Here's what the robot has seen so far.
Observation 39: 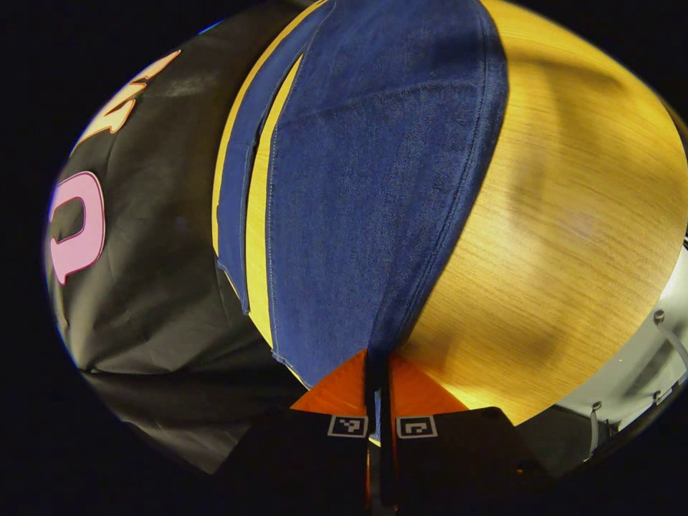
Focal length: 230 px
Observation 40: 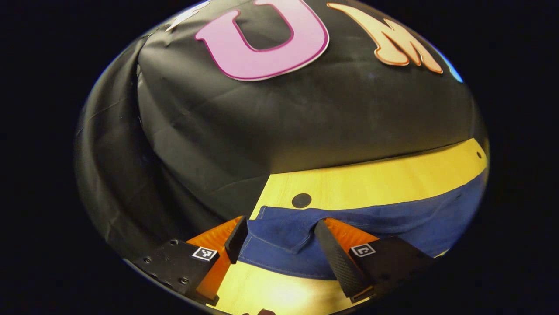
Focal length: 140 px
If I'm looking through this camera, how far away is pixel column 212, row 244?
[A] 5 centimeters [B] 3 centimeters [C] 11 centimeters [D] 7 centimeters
[D] 7 centimeters
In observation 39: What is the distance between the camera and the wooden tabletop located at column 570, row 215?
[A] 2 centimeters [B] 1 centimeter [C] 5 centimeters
[C] 5 centimeters
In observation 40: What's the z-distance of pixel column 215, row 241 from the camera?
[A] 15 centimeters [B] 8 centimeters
[B] 8 centimeters
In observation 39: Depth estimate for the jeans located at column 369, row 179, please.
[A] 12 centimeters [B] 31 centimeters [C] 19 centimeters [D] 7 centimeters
[A] 12 centimeters
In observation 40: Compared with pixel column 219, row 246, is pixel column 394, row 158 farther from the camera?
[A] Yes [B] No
[A] Yes
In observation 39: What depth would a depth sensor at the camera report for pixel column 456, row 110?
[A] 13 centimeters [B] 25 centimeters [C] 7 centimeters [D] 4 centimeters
[C] 7 centimeters
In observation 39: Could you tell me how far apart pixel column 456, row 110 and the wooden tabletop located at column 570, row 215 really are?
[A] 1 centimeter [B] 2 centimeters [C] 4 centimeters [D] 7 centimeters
[D] 7 centimeters
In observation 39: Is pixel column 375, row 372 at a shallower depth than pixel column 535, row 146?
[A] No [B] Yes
[A] No
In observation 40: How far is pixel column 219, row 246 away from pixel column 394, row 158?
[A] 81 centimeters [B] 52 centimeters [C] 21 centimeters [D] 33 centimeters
[B] 52 centimeters
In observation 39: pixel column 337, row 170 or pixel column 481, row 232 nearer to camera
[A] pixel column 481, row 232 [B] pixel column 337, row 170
[A] pixel column 481, row 232
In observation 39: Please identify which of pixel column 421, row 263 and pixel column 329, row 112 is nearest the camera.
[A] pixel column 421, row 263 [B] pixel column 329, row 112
[A] pixel column 421, row 263
